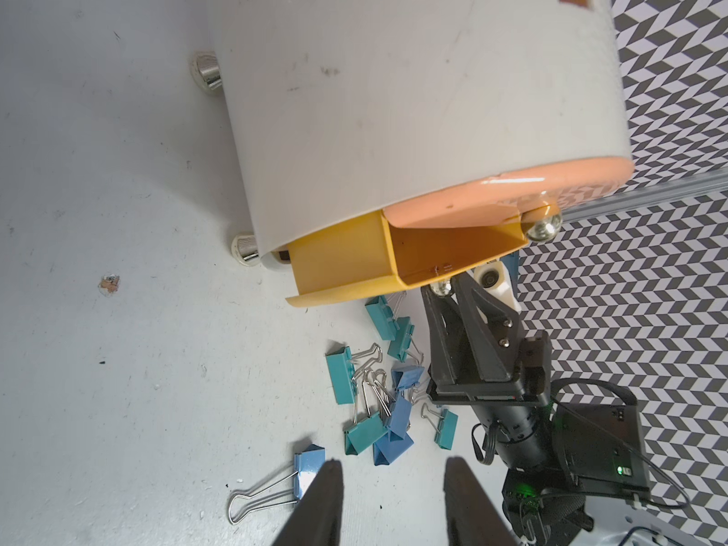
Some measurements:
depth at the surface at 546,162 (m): 0.112
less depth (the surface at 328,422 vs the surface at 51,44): surface at 51,44
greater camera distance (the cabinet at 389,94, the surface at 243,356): surface at 243,356
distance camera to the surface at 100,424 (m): 0.186
